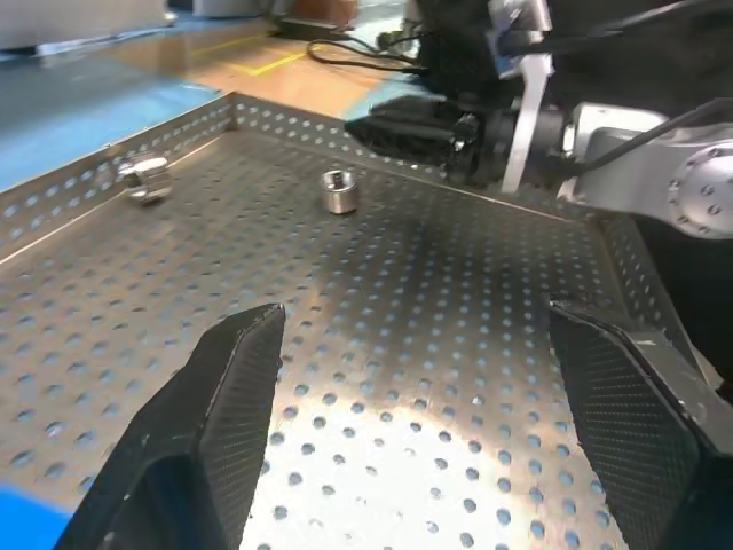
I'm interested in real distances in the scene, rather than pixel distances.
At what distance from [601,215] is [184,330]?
36.8 centimetres

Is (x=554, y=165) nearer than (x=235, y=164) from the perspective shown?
Yes

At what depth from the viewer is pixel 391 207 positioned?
1.259ft

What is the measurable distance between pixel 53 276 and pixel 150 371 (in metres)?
0.098

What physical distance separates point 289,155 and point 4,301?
0.271 m

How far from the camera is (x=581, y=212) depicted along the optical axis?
0.420 metres

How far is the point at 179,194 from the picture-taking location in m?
0.352

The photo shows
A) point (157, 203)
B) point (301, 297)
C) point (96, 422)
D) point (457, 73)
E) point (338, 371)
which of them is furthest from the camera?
point (457, 73)

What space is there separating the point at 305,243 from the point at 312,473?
172 millimetres

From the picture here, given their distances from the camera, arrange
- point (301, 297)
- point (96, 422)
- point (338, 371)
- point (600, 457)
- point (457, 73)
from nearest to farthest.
point (600, 457), point (96, 422), point (338, 371), point (301, 297), point (457, 73)

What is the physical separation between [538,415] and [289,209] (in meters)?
0.234

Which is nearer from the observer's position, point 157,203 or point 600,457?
point 600,457

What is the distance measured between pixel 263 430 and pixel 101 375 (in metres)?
0.160

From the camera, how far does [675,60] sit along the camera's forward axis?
0.406 metres

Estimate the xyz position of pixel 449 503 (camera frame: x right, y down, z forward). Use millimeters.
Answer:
(36, 96, 188)

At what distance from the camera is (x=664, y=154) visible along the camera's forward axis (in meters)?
0.243

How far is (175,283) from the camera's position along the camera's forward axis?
0.879 feet

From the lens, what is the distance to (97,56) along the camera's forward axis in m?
0.590

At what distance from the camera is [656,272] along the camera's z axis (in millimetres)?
308

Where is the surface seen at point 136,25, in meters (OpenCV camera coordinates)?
(-0.354, -0.390, 0.686)

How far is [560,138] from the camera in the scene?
27.2 centimetres

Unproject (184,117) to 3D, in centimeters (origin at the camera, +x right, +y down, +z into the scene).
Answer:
(-16.3, -14.4, 40.2)

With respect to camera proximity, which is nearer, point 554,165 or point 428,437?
point 428,437
